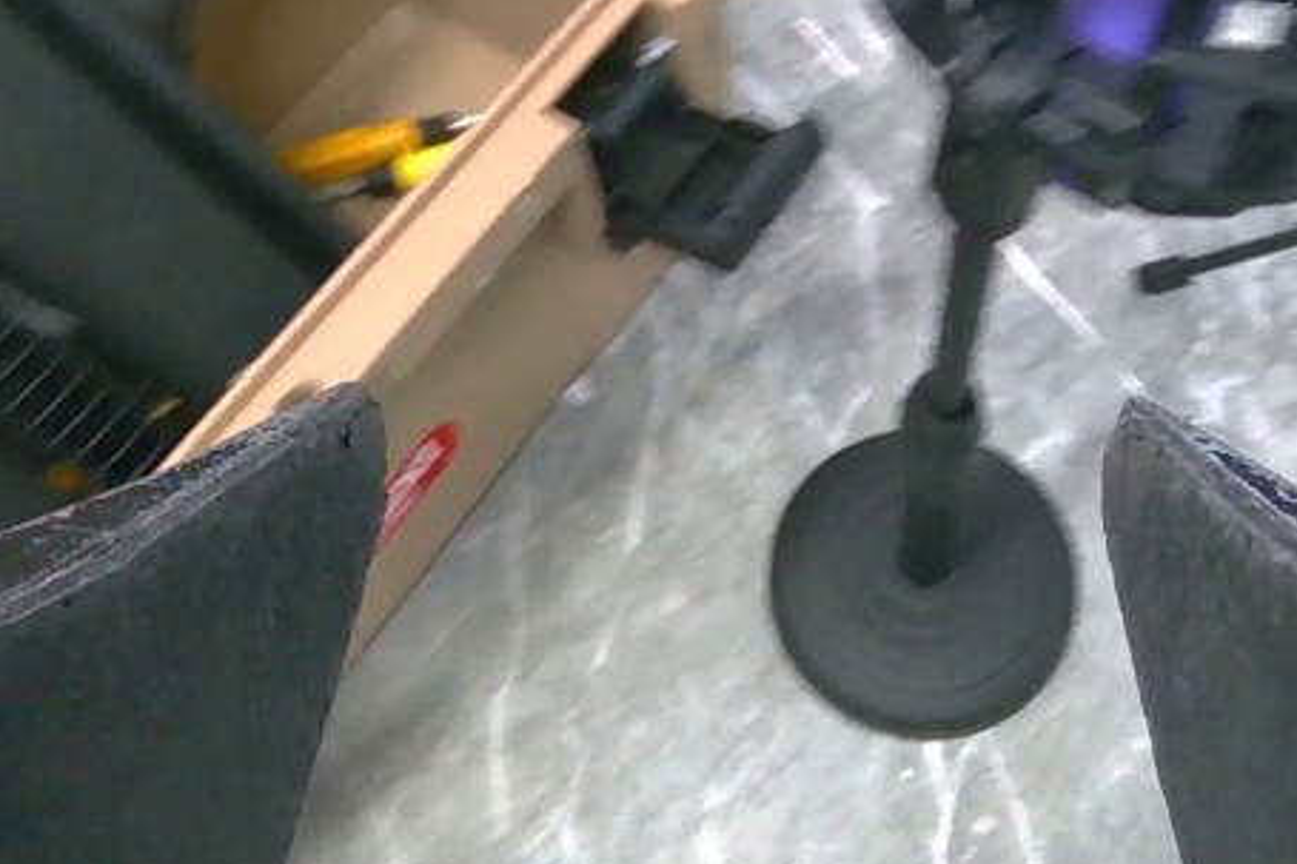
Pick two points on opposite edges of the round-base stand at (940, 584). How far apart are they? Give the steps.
Actual size ≈ 10.6 cm
Opposite edges: (773, 584), (1076, 584)
Size in the image = 1076 - 773 = 303 px
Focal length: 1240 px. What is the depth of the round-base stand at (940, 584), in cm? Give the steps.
Distance from the camera = focal length * actual size / size in the image = 1240 * 10.6 / 303 = 43.4 cm
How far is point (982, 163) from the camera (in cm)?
22.0
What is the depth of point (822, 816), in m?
0.41
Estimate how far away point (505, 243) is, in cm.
33.8
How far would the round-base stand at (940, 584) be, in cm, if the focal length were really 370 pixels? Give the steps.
Distance from the camera = focal length * actual size / size in the image = 370 * 10.6 / 303 = 12.9 cm
